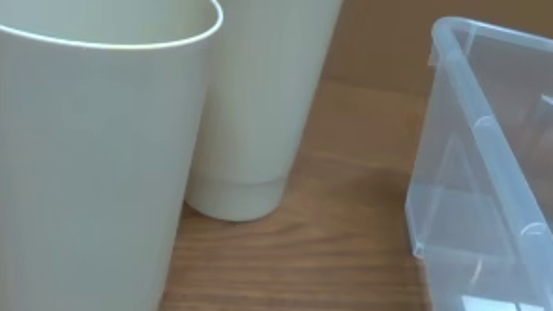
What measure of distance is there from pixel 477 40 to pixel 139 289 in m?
0.260

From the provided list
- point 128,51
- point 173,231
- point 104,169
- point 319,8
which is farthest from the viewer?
point 319,8

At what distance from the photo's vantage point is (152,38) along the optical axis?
0.259 m

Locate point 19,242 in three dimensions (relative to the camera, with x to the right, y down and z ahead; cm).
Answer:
(-9.1, 3.1, 23.5)

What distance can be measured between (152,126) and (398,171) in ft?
0.988

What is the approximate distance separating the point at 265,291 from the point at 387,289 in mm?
74

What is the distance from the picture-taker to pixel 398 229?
0.416 meters

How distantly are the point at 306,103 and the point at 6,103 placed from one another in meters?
0.197

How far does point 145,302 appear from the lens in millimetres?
274

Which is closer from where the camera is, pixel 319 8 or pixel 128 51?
pixel 128 51

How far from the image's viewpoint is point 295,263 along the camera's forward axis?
0.369 meters

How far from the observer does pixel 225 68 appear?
33.1 centimetres

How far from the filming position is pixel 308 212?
1.366 feet

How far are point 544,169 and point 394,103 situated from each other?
0.622 ft

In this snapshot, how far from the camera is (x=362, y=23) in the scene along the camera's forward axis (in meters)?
0.589

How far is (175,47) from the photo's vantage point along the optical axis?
201 mm

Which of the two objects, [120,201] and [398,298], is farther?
[398,298]

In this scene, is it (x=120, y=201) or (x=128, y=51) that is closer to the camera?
(x=128, y=51)

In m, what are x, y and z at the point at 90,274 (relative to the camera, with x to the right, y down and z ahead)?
(-0.069, 0.045, 0.244)

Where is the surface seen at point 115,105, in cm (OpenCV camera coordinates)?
(-5.0, -1.6, 20.2)

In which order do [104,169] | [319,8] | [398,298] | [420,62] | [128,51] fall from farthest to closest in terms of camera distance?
[420,62]
[398,298]
[319,8]
[104,169]
[128,51]

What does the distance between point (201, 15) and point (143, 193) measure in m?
0.071

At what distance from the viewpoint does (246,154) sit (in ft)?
1.195
